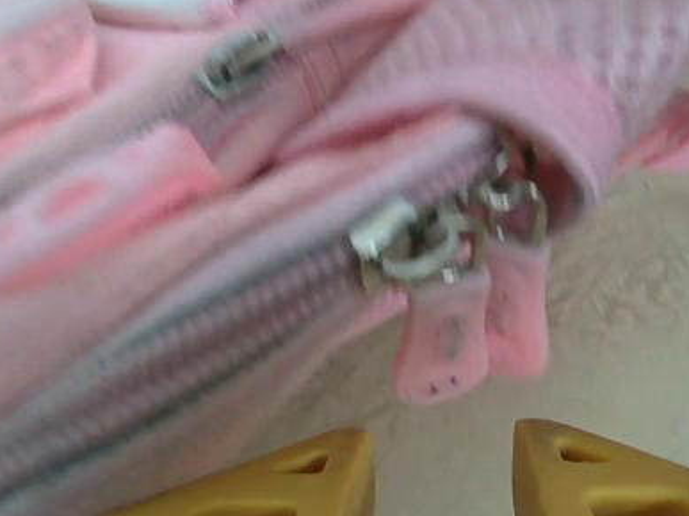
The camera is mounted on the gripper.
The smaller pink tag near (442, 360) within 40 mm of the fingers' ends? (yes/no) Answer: Yes
